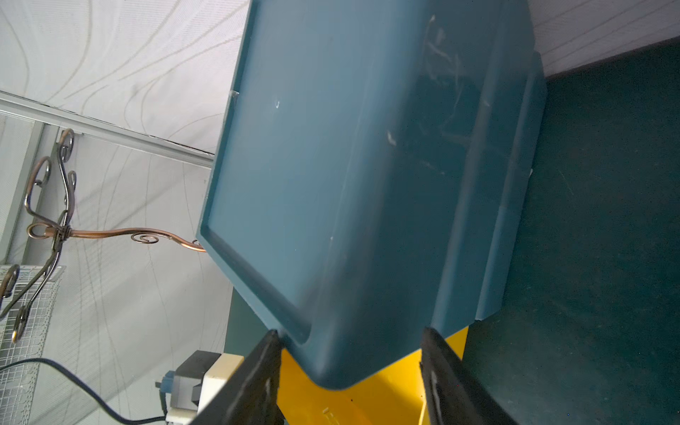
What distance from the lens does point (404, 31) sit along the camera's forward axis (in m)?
0.084

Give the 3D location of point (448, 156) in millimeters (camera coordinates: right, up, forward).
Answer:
(48, 23, 111)

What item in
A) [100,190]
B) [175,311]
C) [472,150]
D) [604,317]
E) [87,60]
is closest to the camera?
[472,150]

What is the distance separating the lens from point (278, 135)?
0.135m

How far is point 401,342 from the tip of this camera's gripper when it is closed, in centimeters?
2.8

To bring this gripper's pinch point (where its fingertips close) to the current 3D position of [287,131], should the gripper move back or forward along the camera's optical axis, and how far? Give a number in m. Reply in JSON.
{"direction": "forward", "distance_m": 0.034}

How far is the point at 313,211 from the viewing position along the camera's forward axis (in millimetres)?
103

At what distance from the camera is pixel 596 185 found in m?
0.205

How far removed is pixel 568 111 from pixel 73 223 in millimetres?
863

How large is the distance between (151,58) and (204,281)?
0.545 metres

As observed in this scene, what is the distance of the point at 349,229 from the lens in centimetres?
8.7

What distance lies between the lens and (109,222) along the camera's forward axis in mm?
554

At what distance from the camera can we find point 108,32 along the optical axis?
27.0cm

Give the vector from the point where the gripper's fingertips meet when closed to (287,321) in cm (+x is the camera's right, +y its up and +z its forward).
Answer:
(-2.4, 0.6, 0.6)

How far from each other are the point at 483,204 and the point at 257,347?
0.142 meters

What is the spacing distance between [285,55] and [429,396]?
17.6 centimetres

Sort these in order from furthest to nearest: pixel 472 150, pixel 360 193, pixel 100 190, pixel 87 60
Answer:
pixel 100 190 > pixel 87 60 > pixel 472 150 > pixel 360 193

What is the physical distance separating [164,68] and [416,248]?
1.316 feet

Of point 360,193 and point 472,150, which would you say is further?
point 472,150

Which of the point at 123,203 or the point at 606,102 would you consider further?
the point at 123,203

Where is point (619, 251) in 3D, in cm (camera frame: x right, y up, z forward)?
(22.0, -3.2, 19.0)

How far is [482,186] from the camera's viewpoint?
0.468 ft

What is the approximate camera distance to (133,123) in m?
0.511

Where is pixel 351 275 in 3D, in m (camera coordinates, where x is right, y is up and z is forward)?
(0.003, -0.022, 0.086)

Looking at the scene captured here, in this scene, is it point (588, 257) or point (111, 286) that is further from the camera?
point (111, 286)

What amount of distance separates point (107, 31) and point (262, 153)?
0.292 m

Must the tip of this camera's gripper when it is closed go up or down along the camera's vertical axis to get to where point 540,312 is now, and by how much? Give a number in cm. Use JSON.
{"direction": "down", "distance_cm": 3.7}
